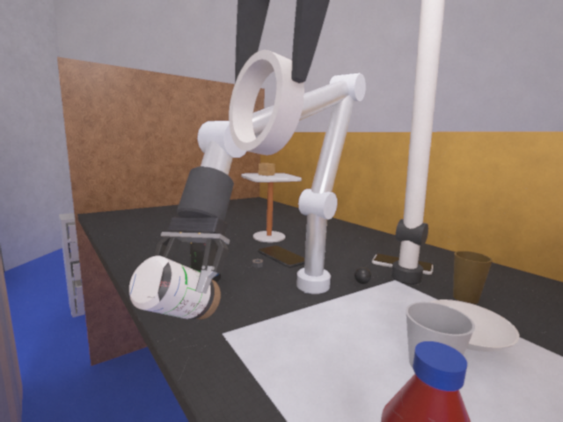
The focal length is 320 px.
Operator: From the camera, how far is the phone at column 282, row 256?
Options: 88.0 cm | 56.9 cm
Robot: 88.0 cm
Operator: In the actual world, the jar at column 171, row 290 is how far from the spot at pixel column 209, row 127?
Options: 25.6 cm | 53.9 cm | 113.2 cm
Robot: 25.6 cm
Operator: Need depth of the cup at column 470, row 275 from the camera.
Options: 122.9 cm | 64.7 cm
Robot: 64.7 cm
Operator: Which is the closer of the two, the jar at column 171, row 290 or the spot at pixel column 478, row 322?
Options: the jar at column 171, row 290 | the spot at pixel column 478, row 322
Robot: the jar at column 171, row 290
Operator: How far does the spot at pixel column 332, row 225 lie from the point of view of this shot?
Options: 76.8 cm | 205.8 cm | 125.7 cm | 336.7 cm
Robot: 125.7 cm
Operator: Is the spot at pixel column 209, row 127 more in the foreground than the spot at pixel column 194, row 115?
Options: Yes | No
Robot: Yes
